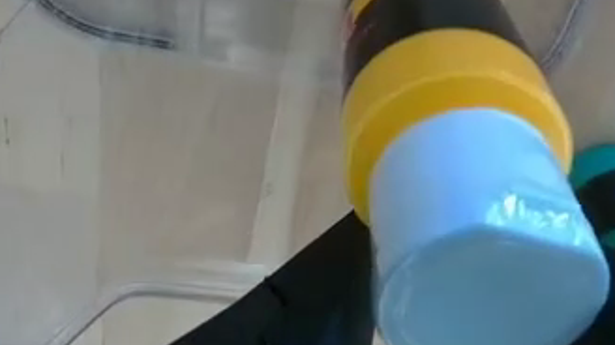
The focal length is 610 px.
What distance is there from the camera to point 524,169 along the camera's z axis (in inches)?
2.66

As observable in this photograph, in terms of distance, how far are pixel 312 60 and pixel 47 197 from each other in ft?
0.305

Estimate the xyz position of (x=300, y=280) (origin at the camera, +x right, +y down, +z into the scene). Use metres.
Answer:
(0.000, 0.013, 0.077)

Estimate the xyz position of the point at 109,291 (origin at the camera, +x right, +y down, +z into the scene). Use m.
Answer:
(-0.067, 0.040, 0.223)

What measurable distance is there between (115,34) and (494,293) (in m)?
0.126

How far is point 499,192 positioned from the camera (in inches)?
2.54

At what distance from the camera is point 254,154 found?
7.24 inches

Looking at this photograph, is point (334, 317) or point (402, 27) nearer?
point (334, 317)

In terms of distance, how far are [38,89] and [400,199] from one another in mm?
131

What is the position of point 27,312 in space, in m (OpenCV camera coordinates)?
(-0.096, 0.048, 0.229)

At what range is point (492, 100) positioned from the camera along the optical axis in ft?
0.253

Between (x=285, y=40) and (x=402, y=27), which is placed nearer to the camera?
(x=402, y=27)

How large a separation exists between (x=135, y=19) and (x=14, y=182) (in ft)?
0.225

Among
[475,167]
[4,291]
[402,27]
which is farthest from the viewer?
[4,291]

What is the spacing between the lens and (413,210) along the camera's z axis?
0.225 ft

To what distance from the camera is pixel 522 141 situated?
72mm

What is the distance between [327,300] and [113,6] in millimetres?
112

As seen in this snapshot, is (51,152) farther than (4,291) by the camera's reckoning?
No

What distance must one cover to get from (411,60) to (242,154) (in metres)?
0.106

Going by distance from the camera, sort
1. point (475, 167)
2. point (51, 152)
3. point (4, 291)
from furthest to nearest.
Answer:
point (4, 291) → point (51, 152) → point (475, 167)

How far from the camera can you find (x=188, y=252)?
211 millimetres

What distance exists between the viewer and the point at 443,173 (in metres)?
0.069

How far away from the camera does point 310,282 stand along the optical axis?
77mm
